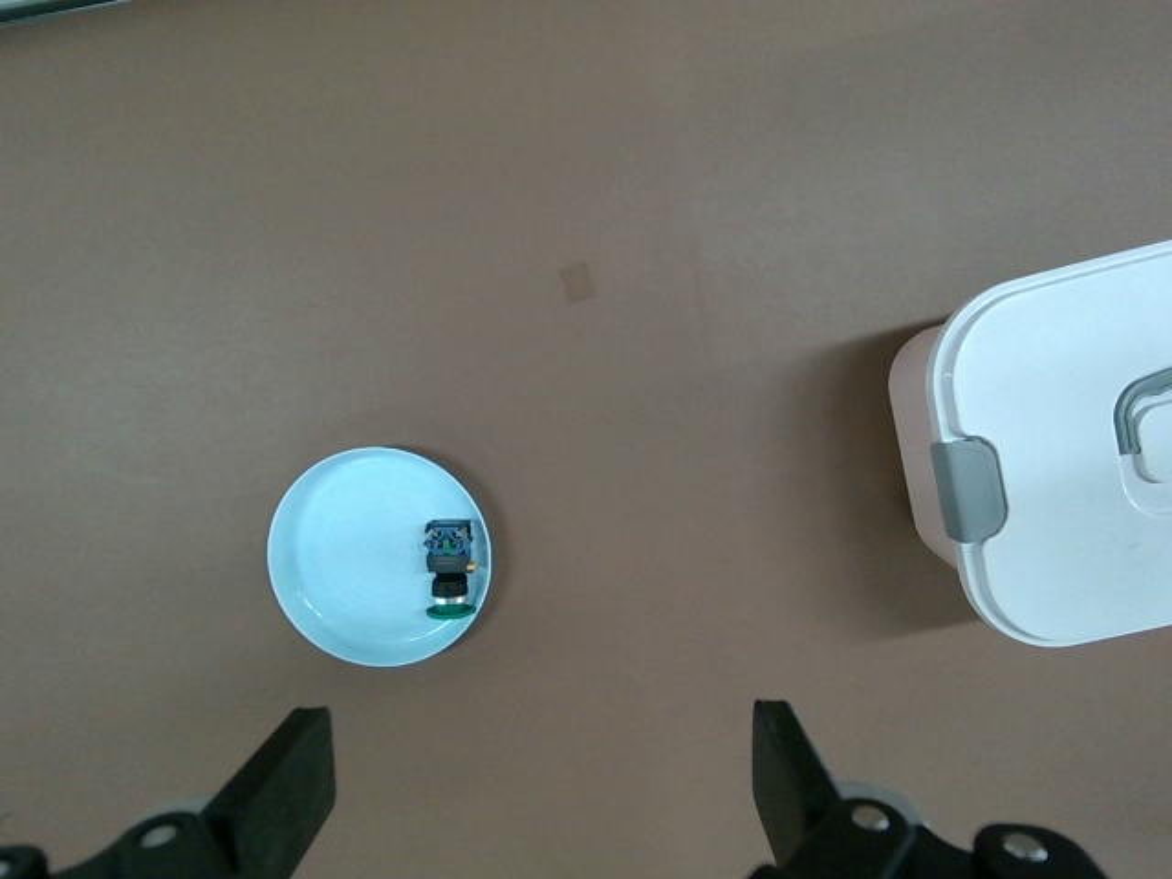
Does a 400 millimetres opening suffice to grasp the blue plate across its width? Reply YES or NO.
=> YES.
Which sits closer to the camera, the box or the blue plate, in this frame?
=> The box.
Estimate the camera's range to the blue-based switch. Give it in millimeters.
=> 567 millimetres.
